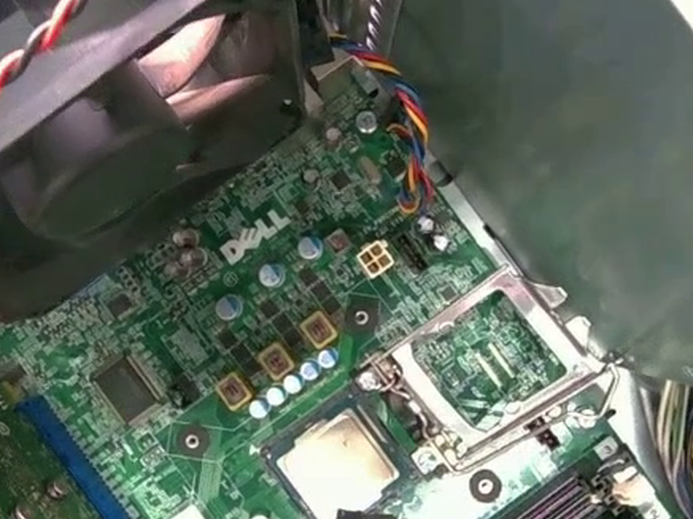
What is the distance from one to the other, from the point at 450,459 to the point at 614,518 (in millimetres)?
61

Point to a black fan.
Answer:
(61, 132)

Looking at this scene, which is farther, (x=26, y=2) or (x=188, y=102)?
(x=188, y=102)

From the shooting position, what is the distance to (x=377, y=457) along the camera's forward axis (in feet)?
0.716

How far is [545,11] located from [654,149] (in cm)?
3.2

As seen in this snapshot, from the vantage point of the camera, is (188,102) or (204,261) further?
(204,261)

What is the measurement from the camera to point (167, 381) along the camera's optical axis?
0.732ft

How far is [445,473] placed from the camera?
224 mm

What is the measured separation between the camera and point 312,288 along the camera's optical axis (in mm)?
226

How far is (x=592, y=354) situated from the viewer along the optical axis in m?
0.205

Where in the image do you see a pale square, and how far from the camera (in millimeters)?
(337, 456), 218 millimeters

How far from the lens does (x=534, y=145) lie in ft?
0.519

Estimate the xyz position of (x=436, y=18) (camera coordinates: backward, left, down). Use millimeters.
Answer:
(-160, -22, -61)

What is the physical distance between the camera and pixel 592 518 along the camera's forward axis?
221mm

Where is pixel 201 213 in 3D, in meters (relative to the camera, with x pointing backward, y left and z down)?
(-0.226, 0.053, -0.017)

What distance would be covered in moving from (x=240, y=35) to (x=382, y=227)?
9.6cm

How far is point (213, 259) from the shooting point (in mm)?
226

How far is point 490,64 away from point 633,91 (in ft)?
0.155

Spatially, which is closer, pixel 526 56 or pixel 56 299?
pixel 526 56
